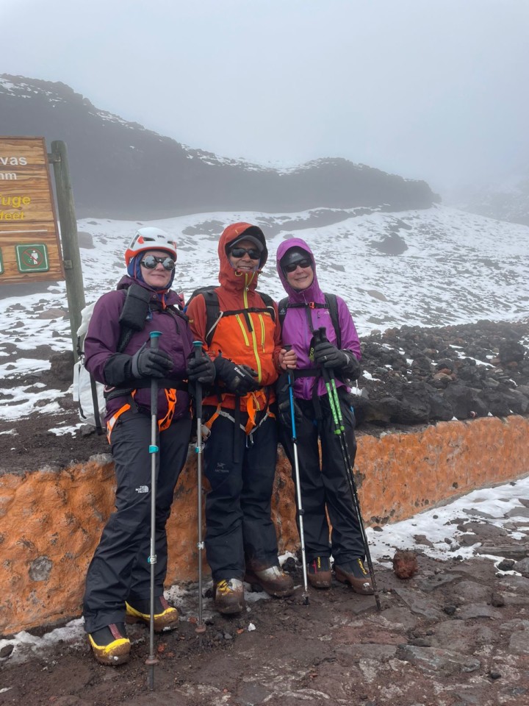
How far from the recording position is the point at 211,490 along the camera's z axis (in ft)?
13.9

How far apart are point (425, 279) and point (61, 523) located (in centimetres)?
2999

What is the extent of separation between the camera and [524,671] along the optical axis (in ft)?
9.72

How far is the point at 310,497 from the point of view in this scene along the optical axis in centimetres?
434

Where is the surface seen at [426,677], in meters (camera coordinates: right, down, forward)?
(1.00, 2.00, 2.93)

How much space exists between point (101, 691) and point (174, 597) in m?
1.23

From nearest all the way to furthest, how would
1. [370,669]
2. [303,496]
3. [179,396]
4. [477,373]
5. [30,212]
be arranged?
[370,669] < [179,396] < [303,496] < [30,212] < [477,373]

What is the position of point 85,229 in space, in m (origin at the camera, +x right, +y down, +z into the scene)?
(-11.02, -7.58, 29.27)

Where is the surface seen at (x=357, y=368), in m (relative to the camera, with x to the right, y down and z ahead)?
(0.83, 0.14, 4.27)

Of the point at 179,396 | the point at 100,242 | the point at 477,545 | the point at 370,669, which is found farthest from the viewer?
the point at 100,242

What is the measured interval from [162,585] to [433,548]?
3.09 meters

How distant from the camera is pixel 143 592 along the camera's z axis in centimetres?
355

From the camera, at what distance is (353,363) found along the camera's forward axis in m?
4.22

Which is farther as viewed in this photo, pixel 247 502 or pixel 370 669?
pixel 247 502

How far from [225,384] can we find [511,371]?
7320 millimetres

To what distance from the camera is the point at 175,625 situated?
11.5 feet

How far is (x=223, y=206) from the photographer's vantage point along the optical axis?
149ft

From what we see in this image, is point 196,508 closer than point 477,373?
Yes

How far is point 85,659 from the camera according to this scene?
3.20 metres

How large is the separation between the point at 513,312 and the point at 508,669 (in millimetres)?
25537

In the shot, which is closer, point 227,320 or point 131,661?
point 131,661

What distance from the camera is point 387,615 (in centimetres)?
379

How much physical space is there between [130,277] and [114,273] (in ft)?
60.5
